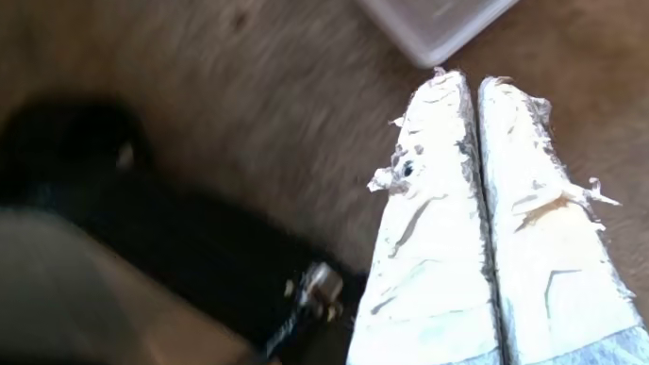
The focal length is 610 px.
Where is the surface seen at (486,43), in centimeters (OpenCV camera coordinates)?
(13.8, -11.8, 49.8)

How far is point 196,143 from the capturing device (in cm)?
59.9

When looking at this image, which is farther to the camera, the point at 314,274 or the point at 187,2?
the point at 187,2

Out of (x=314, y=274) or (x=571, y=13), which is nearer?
(x=314, y=274)

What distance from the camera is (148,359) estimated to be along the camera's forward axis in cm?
37.5

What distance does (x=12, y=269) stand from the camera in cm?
36.3

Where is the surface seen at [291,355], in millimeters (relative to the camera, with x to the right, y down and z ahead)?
(-18, 103, 382)

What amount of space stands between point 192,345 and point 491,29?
13.02 inches

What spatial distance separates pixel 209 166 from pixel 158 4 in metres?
0.156

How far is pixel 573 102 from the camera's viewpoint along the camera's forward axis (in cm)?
50.0

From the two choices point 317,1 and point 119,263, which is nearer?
point 119,263

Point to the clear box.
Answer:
[474, 24]

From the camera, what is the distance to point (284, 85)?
1.822 ft

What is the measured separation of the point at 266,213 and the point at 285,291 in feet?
0.720

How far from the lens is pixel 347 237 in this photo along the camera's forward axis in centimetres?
60.4

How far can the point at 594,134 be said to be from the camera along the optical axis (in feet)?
1.667

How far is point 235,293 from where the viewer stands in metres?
0.382

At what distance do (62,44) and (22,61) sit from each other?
0.150 ft
